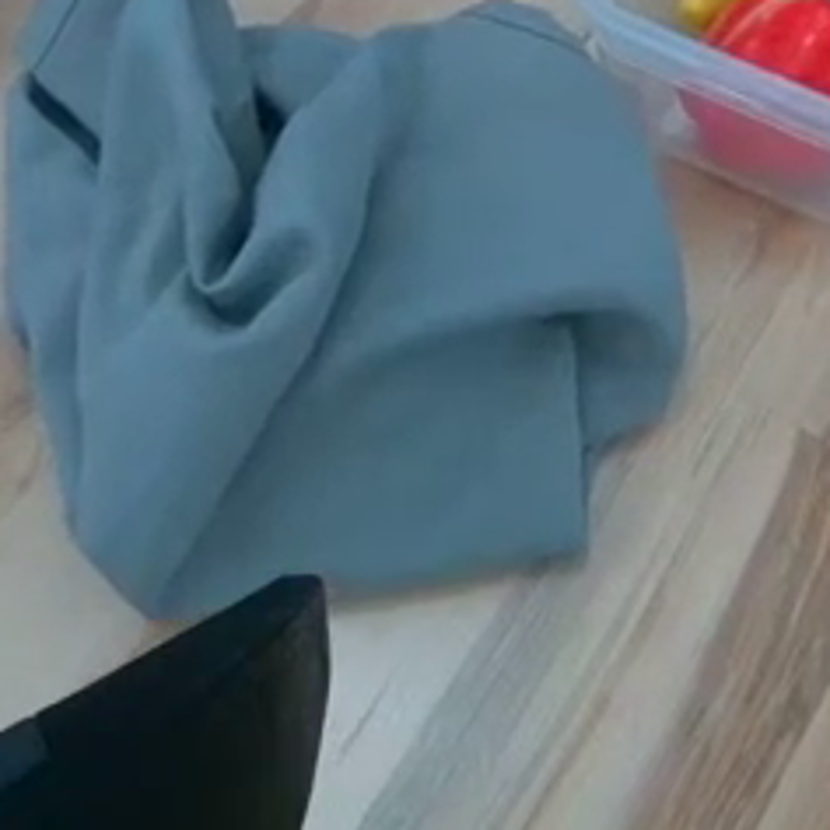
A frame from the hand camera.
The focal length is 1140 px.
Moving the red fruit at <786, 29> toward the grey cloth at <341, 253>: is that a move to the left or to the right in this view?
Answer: left
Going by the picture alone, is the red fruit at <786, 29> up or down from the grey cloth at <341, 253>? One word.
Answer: up
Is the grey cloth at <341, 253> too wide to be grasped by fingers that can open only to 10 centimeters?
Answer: Yes
